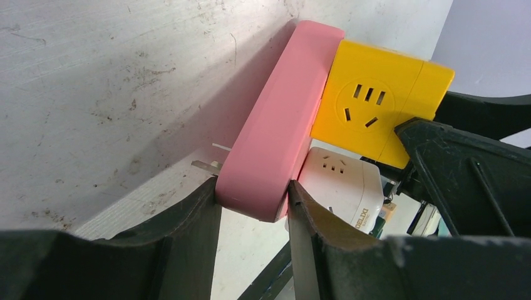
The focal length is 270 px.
In OpenGL-style texture coordinates with v = 0 at the bottom of the image, which has the greater v, the white adapter or the yellow plug cube at pixel [376, 100]?
=> the yellow plug cube
Dragging the mouse pointer from the pink socket block at pixel [276, 131] to the yellow plug cube at pixel [376, 100] in this image, which way would it move, right or left?
=> right
Suppose the image is a map with north at the bottom. Is the pink socket block at pixel [276, 131] north of the white adapter?
=> no
If you push the yellow plug cube at pixel [376, 100] toward the centre of the photo, on which side of it are you, right or left?
=> right
If this image is rotated 90 degrees clockwise, would the white adapter end up below or above the gripper?
=> below
